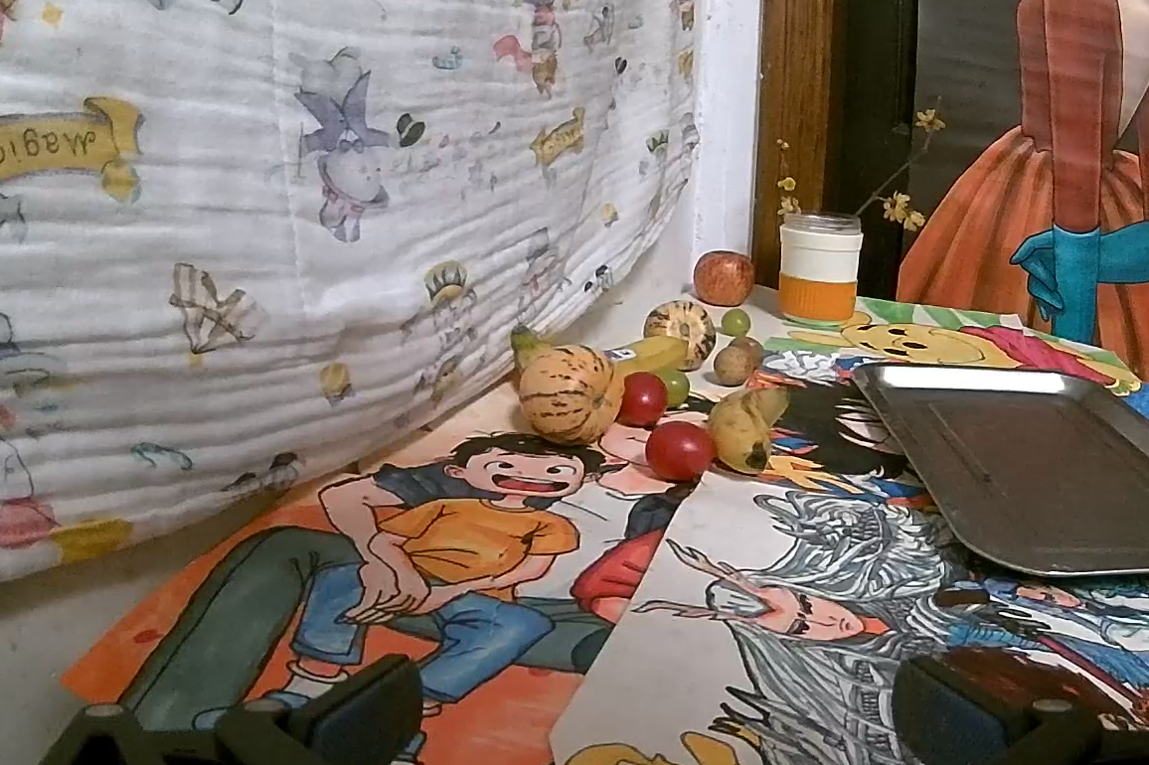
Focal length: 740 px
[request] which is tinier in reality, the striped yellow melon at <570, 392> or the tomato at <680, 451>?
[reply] tomato
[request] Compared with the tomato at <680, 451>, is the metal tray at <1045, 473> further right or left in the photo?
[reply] right
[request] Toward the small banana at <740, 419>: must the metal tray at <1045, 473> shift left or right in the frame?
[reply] left
